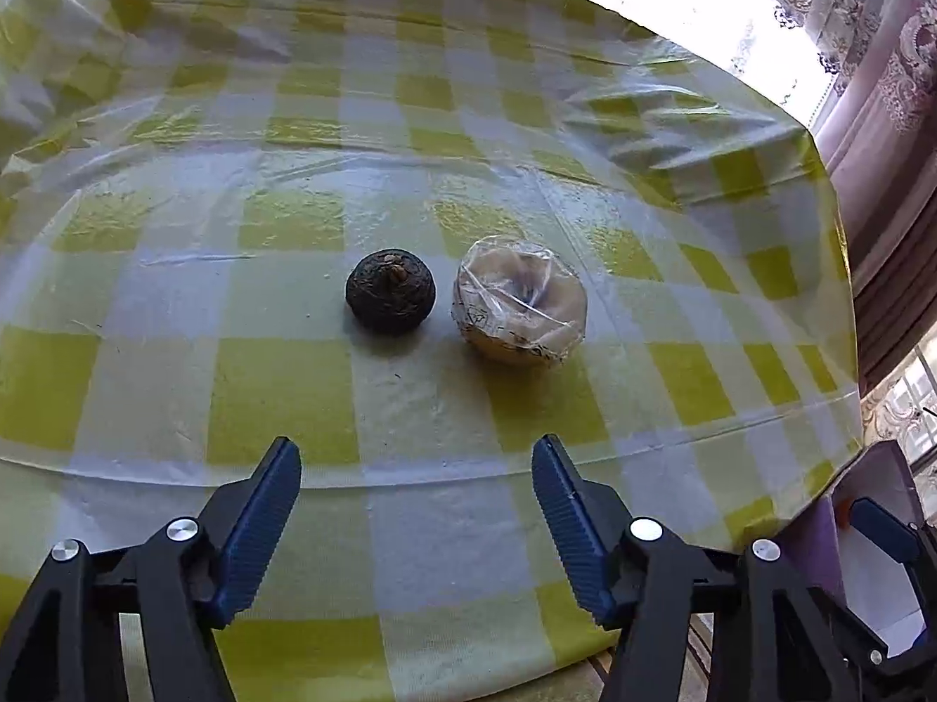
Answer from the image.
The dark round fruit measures 39 millimeters across.
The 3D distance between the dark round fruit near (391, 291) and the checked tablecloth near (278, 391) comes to 61 millimeters.
